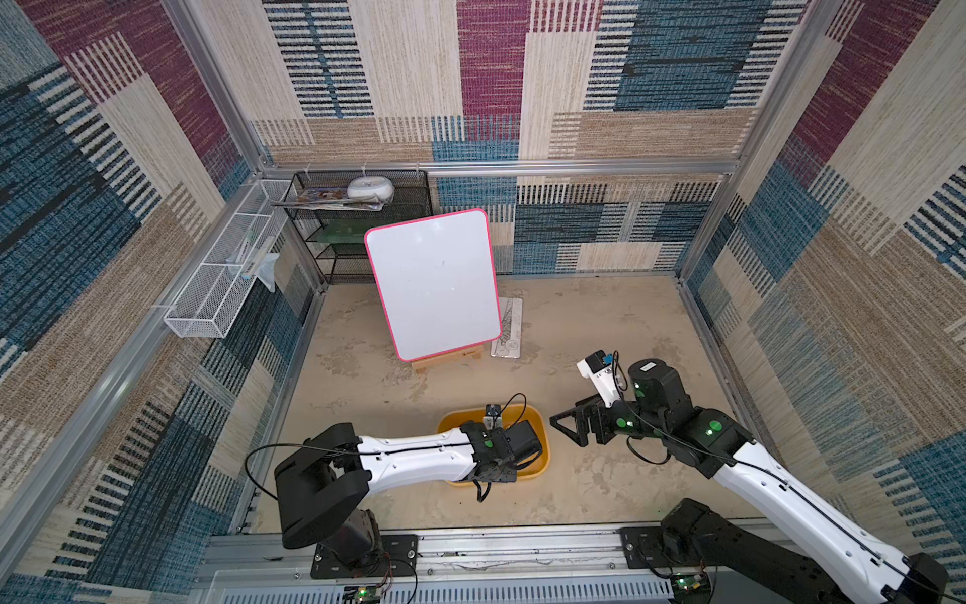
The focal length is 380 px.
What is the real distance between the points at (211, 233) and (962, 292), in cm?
125.6
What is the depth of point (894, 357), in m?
0.623
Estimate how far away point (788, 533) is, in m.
0.461
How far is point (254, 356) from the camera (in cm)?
92.9
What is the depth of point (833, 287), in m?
0.731
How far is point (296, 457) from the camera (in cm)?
46.7
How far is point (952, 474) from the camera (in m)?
0.552
